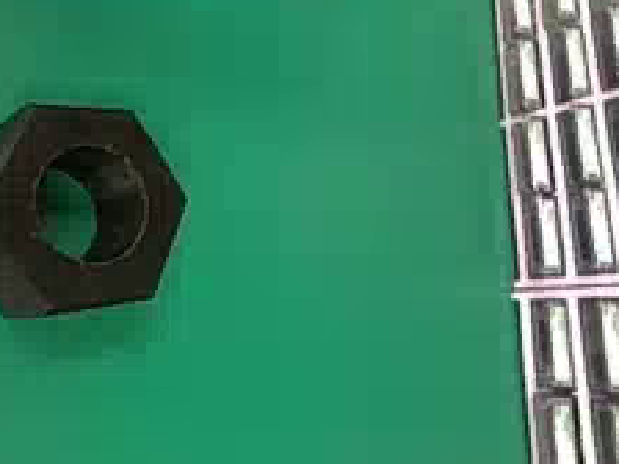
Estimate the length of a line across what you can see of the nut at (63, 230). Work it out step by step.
Physical size ≈ 8.2 cm
Opposite edges: (63, 109), (63, 310)
Apparent size = 310 - 109 = 201 px
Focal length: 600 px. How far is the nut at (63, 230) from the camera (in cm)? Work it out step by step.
Depth = focal length * physical size / apparent size = 600 * 8.2 / 201 = 24.5 cm
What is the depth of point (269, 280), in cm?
36.4
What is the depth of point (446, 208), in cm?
50.5
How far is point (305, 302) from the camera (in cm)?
37.9
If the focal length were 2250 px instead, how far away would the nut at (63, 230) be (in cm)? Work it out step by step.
Depth = focal length * physical size / apparent size = 2250 * 8.2 / 201 = 91.8 cm
